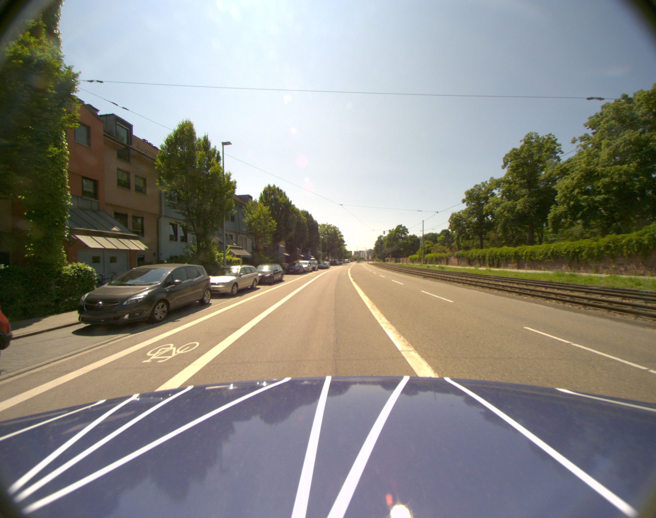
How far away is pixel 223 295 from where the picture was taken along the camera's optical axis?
10.6 m

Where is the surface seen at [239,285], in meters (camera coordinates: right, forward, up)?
(-4.62, 11.90, -1.22)

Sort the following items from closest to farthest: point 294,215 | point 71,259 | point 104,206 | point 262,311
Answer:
point 262,311
point 71,259
point 104,206
point 294,215

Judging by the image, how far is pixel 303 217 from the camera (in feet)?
145

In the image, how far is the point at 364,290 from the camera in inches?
520

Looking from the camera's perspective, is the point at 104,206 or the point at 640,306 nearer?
the point at 640,306

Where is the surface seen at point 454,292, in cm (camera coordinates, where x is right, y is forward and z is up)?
(695, 1276, -169)

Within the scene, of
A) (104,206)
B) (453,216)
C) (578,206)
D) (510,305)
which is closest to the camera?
(510,305)

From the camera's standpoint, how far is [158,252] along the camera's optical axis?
17117mm

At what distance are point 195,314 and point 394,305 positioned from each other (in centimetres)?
723

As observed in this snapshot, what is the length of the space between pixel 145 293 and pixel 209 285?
299 centimetres

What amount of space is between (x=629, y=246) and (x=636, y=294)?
10.1 metres

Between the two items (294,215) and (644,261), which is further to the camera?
(294,215)

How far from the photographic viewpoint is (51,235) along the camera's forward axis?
712cm

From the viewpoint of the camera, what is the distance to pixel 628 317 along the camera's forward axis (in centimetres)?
737

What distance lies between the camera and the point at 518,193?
103ft

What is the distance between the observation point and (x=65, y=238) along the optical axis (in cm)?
744

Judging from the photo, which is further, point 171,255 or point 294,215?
point 294,215

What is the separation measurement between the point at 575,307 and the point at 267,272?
55.2 ft

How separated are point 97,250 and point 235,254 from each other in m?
11.1

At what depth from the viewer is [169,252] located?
1824cm

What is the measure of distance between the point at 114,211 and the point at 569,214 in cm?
3834

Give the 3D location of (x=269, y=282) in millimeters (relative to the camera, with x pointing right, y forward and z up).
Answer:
(-4344, 16712, -1485)
